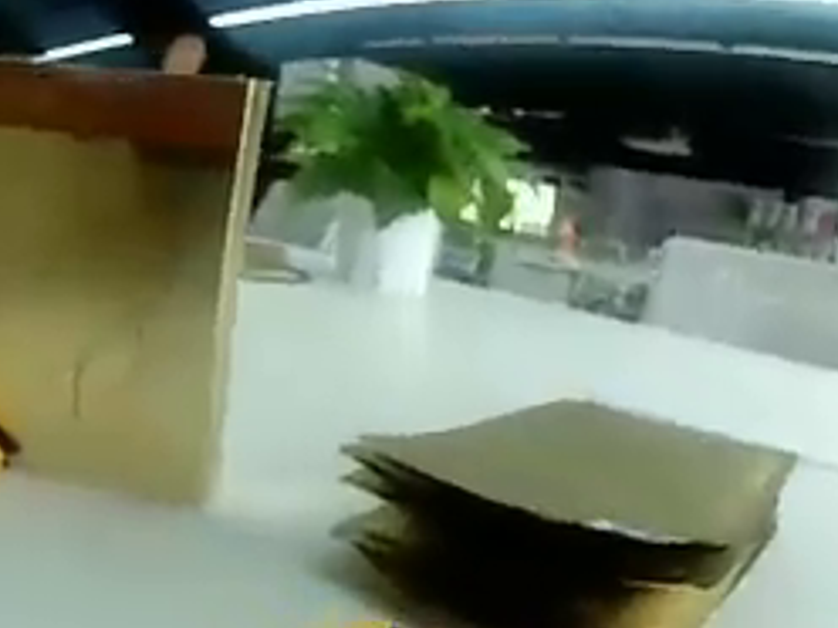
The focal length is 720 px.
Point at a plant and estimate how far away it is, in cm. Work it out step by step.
Position in the image: (400, 170)
Opposite edges: (379, 225), (425, 80)
Apparent span = √((425 − 379)² + (225 − 80)²) = 152 px
Actual span ≈ 20.8 cm
Distance = focal length × actual span / apparent span = 720 × 20.8 / 152 = 98.5 cm
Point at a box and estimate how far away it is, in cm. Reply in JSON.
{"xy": [92, 319], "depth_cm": 22.9}
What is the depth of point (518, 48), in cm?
525.3
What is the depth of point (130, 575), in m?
0.19
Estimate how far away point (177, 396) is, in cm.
23.8
